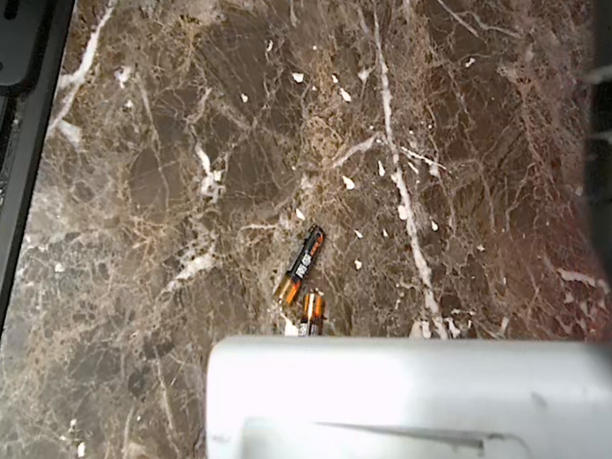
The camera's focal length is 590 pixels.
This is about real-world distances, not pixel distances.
The estimated distance from pixel <485, 113> to pixel <211, 263> is 20.0 cm.
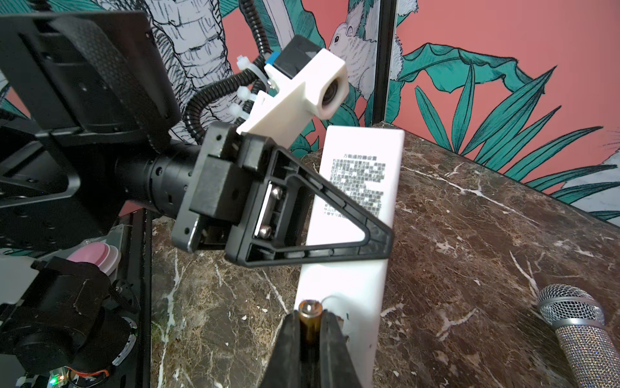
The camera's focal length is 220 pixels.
The estimated distance from the remote control at <352, 288> to pixel <205, 342> is 29.0 cm.
